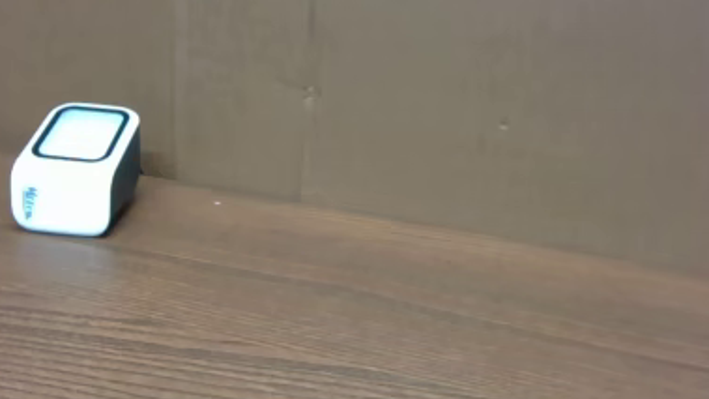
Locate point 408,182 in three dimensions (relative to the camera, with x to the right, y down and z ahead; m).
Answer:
(0.056, -0.017, 0.637)

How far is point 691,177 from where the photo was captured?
0.58 m

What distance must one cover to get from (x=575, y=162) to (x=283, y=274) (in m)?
0.30

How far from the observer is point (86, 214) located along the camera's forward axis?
0.53 metres

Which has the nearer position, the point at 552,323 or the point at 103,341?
the point at 103,341

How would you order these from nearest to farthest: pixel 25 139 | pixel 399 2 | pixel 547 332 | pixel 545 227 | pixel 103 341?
pixel 103 341, pixel 547 332, pixel 399 2, pixel 545 227, pixel 25 139

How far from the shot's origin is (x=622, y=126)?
57.8 cm

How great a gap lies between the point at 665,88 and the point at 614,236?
0.489 feet

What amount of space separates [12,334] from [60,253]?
120mm

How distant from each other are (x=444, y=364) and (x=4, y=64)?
1.956 ft

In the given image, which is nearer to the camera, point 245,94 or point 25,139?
point 245,94

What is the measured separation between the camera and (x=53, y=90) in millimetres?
682

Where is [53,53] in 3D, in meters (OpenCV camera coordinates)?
(-0.336, -0.163, 0.665)

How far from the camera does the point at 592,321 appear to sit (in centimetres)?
50.8

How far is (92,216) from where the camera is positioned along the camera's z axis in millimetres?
529

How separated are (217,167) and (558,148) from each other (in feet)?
1.17

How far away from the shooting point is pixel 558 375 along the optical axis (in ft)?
1.41

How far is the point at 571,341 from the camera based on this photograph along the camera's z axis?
1.555ft

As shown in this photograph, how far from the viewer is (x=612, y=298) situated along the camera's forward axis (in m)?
0.55

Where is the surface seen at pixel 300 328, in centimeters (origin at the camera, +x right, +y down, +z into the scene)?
(-4.1, 9.6, 44.6)

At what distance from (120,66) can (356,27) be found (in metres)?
0.26

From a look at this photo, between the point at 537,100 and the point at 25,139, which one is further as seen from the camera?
the point at 25,139

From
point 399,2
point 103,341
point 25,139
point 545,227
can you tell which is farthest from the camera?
point 25,139
